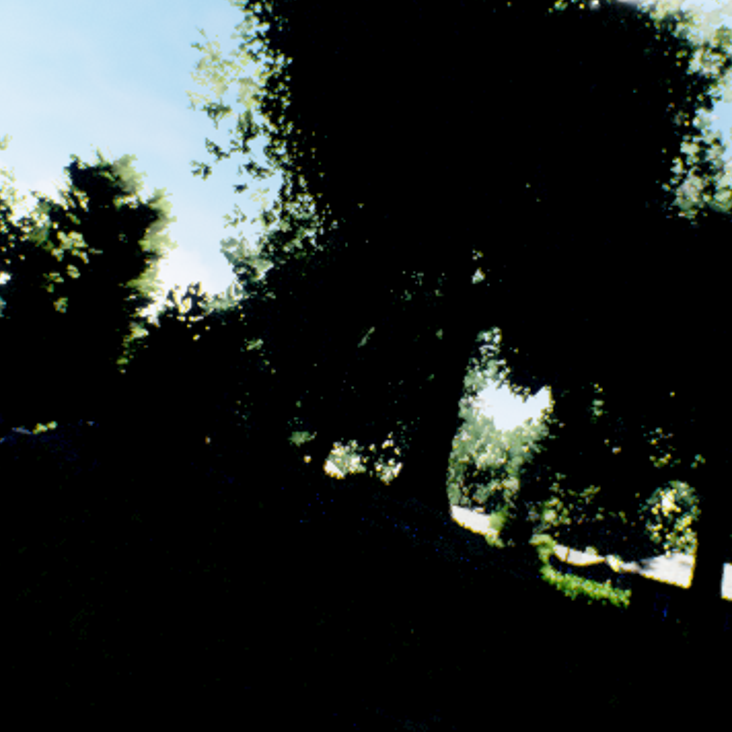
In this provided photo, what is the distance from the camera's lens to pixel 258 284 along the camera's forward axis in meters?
61.0

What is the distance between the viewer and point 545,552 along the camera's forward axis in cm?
7964

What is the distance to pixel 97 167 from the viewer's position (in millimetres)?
50702

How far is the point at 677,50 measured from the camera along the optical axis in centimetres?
2381

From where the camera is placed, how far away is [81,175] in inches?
1997

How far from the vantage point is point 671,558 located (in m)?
48.8

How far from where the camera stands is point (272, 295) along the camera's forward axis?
2340 inches

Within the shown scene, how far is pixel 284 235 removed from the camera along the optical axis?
39086 mm

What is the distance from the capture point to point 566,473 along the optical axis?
42784mm
